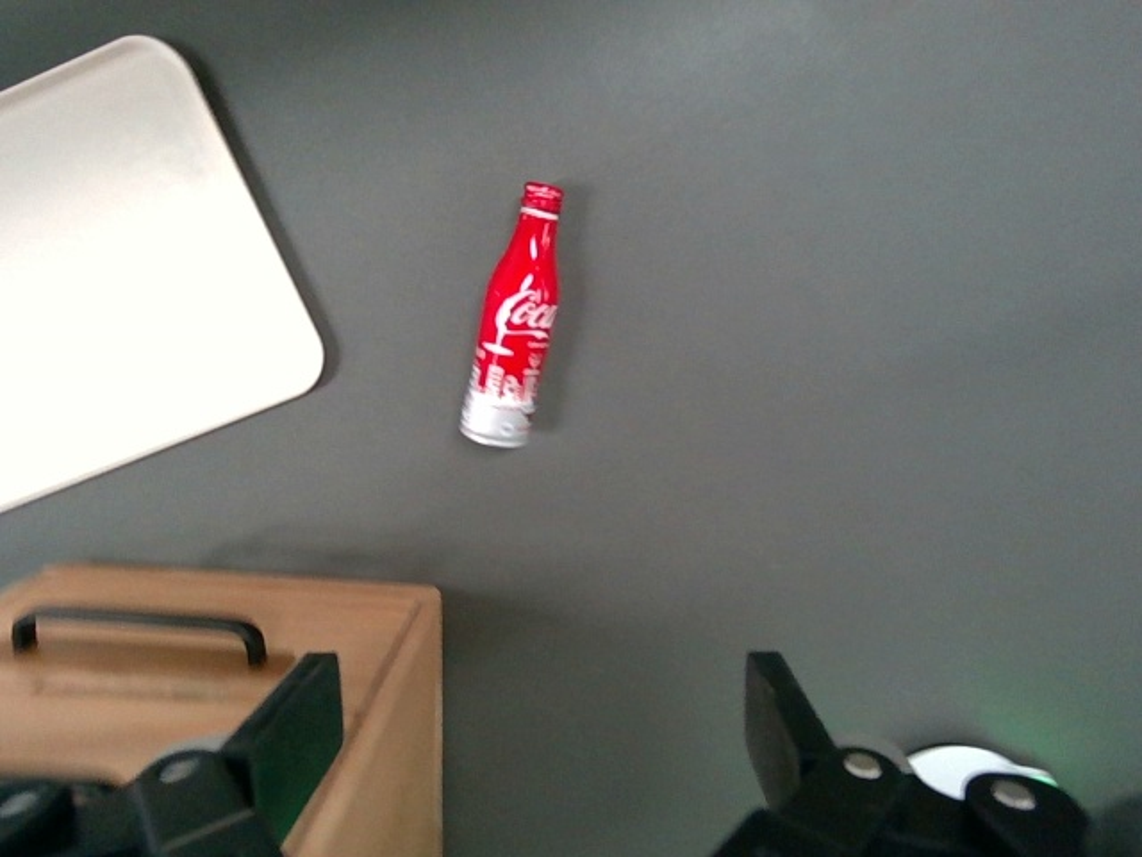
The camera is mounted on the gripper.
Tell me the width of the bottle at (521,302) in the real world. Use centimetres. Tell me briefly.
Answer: The physical width of the bottle at (521,302) comes out to 4.8 cm.
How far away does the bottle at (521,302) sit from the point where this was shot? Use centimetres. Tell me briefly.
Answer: The z-distance from the camera to the bottle at (521,302) is 47.6 cm.
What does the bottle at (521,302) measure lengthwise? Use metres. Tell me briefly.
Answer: A ruler laid along the bottle at (521,302) would read about 0.186 m.
